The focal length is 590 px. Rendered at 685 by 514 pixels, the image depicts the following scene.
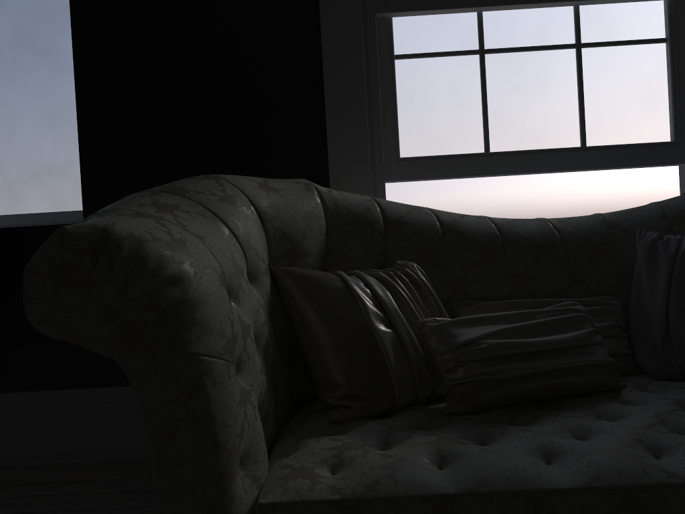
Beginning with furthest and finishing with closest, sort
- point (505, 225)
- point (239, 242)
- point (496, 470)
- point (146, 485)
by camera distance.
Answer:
point (146, 485), point (505, 225), point (239, 242), point (496, 470)

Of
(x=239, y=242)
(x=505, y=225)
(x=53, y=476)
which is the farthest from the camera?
(x=53, y=476)

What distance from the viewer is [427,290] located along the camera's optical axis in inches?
70.3

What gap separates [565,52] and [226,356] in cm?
224

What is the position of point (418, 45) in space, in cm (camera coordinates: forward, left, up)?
(264, -34, 99)

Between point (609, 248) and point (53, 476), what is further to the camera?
point (53, 476)

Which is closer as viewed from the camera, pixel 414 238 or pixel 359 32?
pixel 414 238

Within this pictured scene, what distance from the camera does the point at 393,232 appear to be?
1.99 m

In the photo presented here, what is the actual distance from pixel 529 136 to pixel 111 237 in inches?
82.3

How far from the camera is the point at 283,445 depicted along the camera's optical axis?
53.4 inches

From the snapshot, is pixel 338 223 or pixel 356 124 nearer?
pixel 338 223

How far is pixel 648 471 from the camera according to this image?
108cm

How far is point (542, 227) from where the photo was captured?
2.09m

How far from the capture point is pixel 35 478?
8.23 ft

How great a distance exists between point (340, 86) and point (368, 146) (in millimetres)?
284

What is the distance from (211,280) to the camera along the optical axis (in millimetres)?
1164

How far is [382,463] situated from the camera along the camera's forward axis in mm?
1155

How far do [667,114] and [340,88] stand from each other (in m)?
1.46

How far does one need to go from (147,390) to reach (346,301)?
2.21 feet

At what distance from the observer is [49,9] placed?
3028 millimetres

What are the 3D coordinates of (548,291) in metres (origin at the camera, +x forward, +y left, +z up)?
(1.97, -0.68, -0.08)

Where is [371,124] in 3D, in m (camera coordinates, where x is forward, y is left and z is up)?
(2.59, -0.13, 0.63)

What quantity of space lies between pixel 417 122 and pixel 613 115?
2.86 feet
